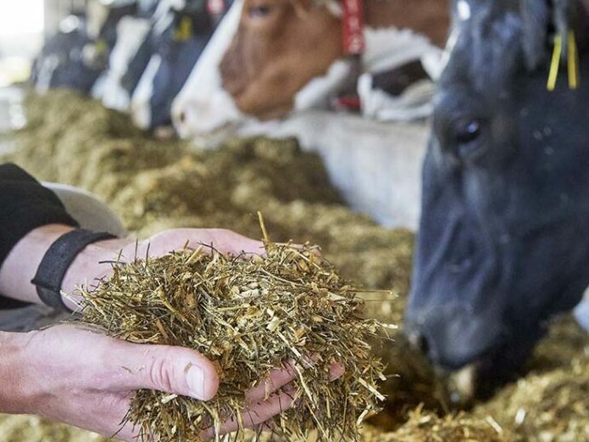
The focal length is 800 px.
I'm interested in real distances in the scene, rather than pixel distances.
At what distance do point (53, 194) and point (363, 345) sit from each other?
0.77m

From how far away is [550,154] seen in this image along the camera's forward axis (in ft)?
6.46

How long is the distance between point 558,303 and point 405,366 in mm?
478

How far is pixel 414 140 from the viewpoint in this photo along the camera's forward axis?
3790 mm

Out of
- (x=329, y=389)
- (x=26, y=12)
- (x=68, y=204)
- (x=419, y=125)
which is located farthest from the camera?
(x=26, y=12)

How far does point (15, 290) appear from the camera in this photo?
1410 mm

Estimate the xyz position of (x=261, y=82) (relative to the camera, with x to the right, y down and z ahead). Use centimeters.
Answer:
(-17, -71, 410)

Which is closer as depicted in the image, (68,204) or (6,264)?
(6,264)

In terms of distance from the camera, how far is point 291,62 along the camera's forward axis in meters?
4.07

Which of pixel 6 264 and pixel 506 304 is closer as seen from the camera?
pixel 6 264

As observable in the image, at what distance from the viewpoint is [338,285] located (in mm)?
1096

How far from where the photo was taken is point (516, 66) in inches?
76.5

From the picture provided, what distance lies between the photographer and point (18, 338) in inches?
41.7

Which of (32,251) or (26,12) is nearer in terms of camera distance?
(32,251)

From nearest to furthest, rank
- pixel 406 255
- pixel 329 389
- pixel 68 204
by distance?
1. pixel 329 389
2. pixel 68 204
3. pixel 406 255

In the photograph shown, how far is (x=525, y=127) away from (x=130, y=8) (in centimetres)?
1051

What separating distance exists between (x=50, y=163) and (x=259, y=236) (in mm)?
2593

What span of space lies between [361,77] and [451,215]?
2967mm

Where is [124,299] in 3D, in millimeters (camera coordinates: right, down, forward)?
(-219, 101, 1031)

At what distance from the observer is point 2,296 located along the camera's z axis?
1.44 m

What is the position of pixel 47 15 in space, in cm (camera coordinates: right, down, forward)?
(-635, -529, 2074)

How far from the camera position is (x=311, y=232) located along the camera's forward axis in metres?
3.71

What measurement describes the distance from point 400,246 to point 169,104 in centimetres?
320
